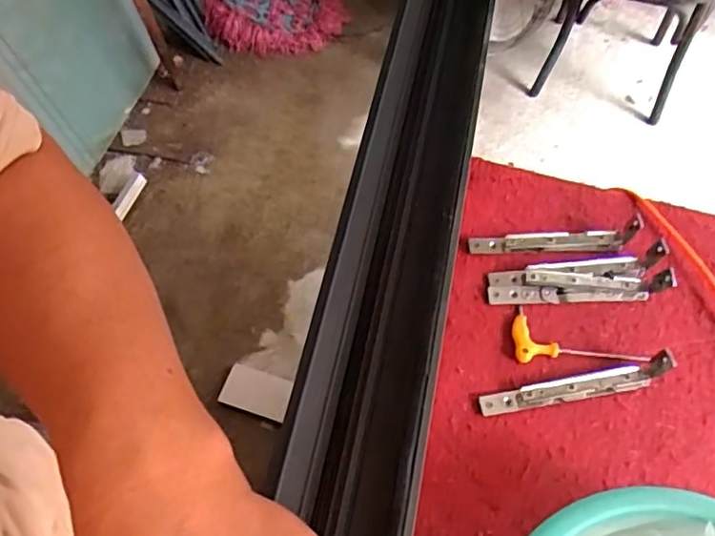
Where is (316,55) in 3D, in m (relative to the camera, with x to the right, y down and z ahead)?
(-0.131, -0.687, 1.972)

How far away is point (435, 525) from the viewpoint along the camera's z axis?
0.575m

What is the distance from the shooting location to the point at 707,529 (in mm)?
492

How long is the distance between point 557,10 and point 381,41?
2.306 feet

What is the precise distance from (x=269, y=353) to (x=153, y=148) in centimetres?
80.3

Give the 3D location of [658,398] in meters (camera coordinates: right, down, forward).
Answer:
(0.319, 0.138, 0.646)

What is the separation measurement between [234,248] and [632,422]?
1280mm

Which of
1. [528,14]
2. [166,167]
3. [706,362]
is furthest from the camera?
[528,14]

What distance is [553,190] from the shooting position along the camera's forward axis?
78.2 cm

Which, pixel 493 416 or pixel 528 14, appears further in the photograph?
pixel 528 14

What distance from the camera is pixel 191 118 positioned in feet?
6.221

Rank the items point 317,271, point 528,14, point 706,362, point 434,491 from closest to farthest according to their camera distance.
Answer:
point 434,491 → point 706,362 → point 317,271 → point 528,14

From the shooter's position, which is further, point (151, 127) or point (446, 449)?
point (151, 127)

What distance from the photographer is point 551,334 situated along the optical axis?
2.225ft

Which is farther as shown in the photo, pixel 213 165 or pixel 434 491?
pixel 213 165

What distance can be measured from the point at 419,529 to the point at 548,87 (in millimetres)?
1808

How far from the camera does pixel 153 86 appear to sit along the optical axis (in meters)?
2.029

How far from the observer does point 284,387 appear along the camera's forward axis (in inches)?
58.43

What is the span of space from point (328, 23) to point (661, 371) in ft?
6.134

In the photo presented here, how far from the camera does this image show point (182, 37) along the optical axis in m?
2.050

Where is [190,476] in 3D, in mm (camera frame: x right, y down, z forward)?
(-65, 80, 235)

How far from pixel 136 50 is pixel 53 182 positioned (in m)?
1.843

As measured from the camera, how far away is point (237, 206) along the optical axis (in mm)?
1810
